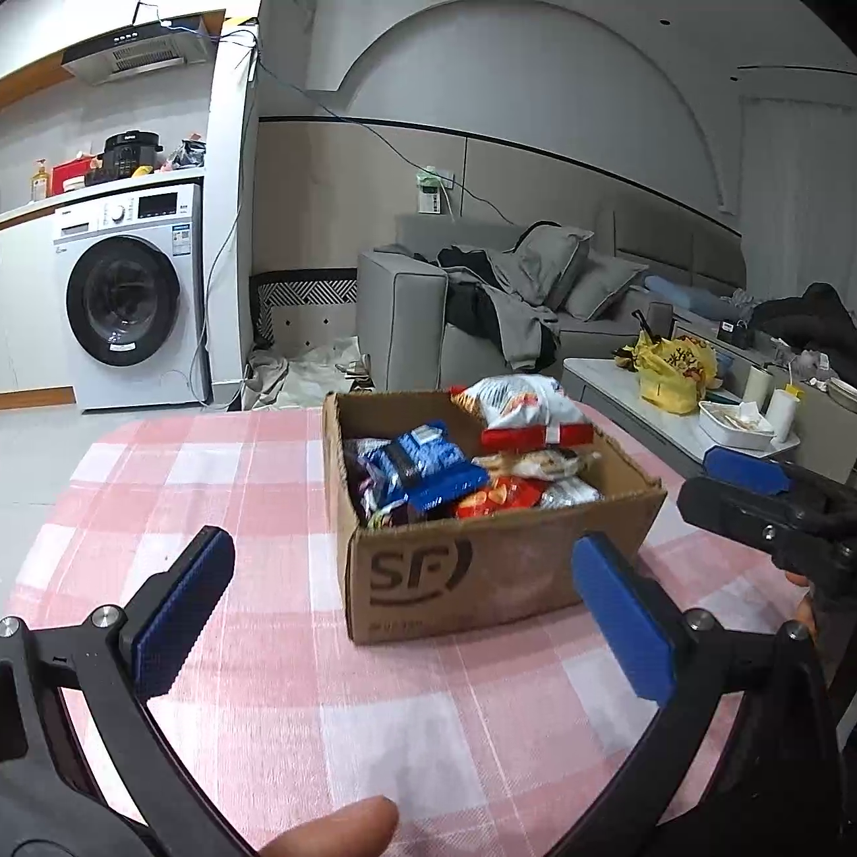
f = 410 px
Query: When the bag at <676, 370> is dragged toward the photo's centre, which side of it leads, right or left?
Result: left
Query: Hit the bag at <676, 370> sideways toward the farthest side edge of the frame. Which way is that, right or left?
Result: left
